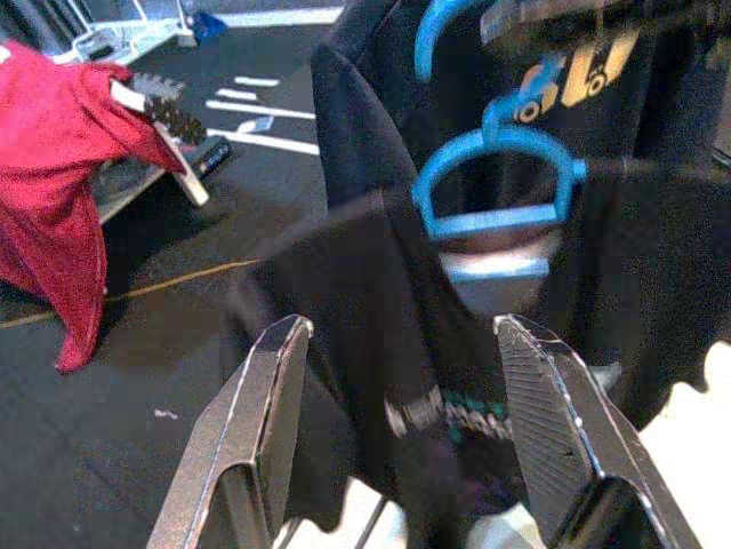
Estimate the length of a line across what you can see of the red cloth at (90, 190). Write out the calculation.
Real span: about 78.8 cm
Edges: (90, 64), (90, 356)
Span in the image = 356 - 64 = 292 px
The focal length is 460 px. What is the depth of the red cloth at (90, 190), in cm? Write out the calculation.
Distance from the camera = focal length * real span / span in the image = 460 * 78.8 / 292 = 124.1 cm
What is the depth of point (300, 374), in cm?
9.9
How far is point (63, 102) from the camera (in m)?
1.18
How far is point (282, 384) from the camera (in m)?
0.08
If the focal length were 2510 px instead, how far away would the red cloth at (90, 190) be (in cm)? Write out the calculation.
Distance from the camera = focal length * real span / span in the image = 2510 * 78.8 / 292 = 677.4 cm
